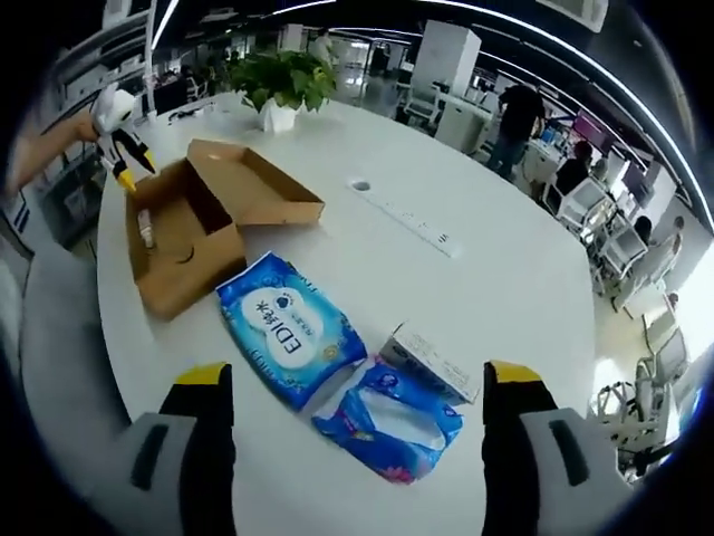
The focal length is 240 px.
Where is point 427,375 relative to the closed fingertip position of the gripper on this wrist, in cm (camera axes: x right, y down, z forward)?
(6.2, 6.1, 9.0)

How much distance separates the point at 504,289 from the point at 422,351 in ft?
0.874

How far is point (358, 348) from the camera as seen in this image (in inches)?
9.32

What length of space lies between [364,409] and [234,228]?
24.8 centimetres

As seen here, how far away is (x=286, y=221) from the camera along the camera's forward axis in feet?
1.079

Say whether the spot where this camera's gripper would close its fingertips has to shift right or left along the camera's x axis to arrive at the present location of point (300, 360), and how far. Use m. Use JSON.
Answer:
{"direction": "left", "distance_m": 0.070}

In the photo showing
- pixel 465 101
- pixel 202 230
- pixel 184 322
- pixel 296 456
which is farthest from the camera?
pixel 465 101

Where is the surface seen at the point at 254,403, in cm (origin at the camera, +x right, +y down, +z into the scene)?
(-11.5, 15.7, 21.2)

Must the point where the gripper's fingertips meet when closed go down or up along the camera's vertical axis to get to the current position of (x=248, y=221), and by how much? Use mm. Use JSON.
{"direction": "up", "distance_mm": 108}

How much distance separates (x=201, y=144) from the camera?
14.68 inches

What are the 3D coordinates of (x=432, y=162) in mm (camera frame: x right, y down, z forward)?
(241, -326, 680)

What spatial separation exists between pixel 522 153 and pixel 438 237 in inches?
97.96

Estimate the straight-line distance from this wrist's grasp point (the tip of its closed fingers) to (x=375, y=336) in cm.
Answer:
16.9

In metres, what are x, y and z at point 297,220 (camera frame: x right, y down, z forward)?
(-0.092, -0.066, 0.347)

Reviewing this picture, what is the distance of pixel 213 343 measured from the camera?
0.804 ft

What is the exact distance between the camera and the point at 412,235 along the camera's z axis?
42.9cm

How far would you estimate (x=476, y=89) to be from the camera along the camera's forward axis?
3.553 meters

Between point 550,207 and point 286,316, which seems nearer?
point 286,316

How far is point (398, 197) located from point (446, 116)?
8.960 ft

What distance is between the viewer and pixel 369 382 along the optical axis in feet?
0.670

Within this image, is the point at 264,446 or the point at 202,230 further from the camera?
the point at 202,230

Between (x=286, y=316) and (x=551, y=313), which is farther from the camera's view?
(x=551, y=313)

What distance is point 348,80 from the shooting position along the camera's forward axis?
165.07 inches

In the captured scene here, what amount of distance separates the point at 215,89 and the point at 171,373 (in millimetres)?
5841

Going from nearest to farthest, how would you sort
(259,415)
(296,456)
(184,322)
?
1. (296,456)
2. (259,415)
3. (184,322)

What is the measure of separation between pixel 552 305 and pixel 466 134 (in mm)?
2781

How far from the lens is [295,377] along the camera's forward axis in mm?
210
